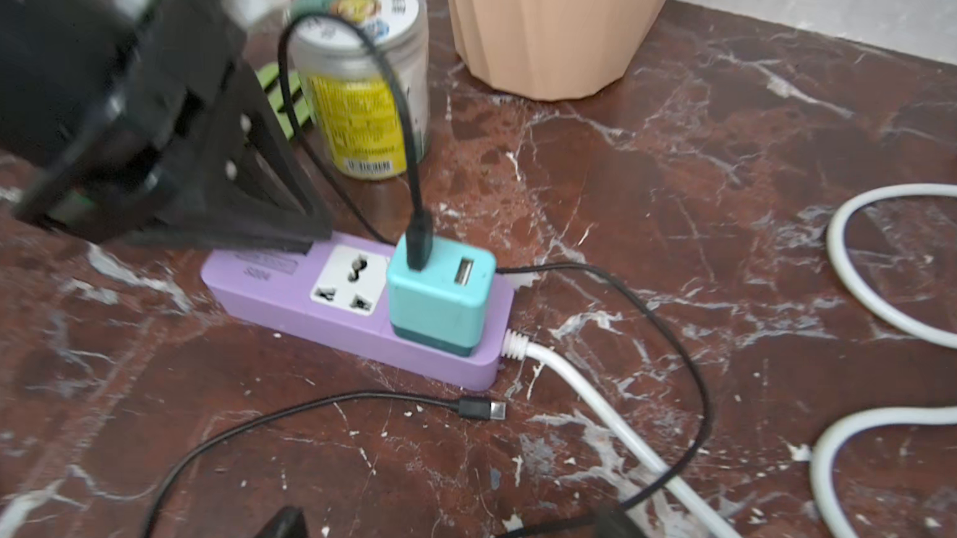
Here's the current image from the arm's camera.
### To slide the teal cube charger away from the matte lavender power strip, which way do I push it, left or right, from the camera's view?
Right.

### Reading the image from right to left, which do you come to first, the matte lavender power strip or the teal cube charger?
The teal cube charger.

